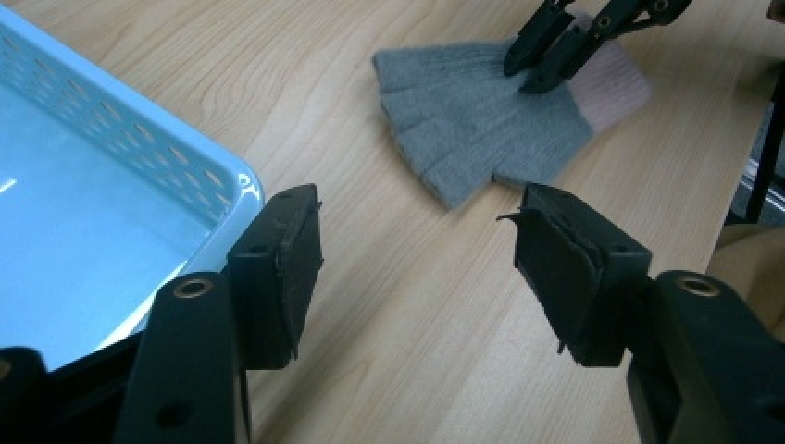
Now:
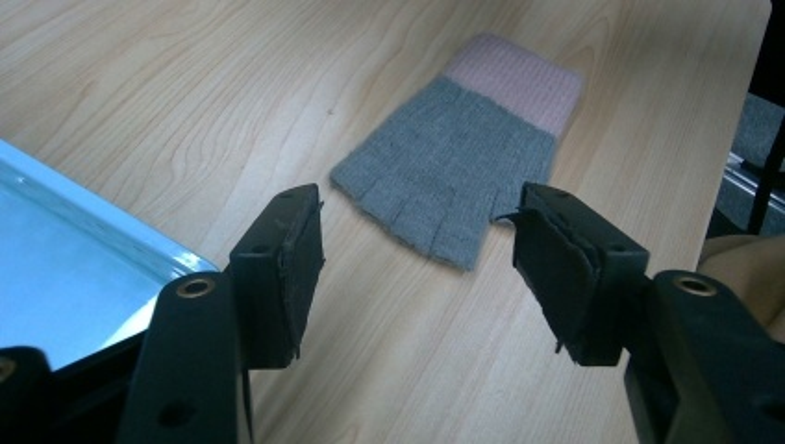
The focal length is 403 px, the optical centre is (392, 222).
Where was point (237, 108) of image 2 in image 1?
[268, 56]
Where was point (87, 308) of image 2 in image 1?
[115, 230]
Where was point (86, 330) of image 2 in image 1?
[112, 250]
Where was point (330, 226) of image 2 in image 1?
[352, 172]
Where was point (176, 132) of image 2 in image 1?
[208, 75]
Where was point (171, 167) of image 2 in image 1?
[201, 107]
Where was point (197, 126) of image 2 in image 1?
[228, 71]
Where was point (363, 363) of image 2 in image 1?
[378, 303]
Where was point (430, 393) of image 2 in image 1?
[442, 337]
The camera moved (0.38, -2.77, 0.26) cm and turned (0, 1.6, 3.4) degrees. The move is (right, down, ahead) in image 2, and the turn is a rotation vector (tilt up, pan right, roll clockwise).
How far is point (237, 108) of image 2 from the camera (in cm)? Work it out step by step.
Same point in image 1: (268, 56)
Lens distortion: small
Corrected for the turn = (268, 56) rotated by (0, -1.6, -3.4) degrees = (246, 62)
Shift in y = 62 − 108 = -46 px
Pixels from centre = 62 − 222 = -160 px
Depth = (focal length × move down − pixels from centre × move ahead) ÷ shift = (403 × (-2.77) − (-160) × 0.26) ÷ (-46) = (-1116.31 − (-41.6)) ÷ (-46) = -1074.71 ÷ (-46) = 23.4 cm
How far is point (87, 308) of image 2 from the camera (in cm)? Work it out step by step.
Same point in image 1: (115, 230)
Lens distortion: small
Corrected for the turn = (115, 230) rotated by (0, -1.6, -3.4) degrees = (99, 247)
Shift in y = 247 − 308 = -61 px
Pixels from centre = 247 − 222 = 25 px
Depth = (focal length × move down − pixels from centre × move ahead) ÷ shift = (403 × (-2.77) − 25 × 0.26) ÷ (-61) = (-1116.31 − 6.5) ÷ (-61) = -1122.81 ÷ (-61) = 18.4 cm
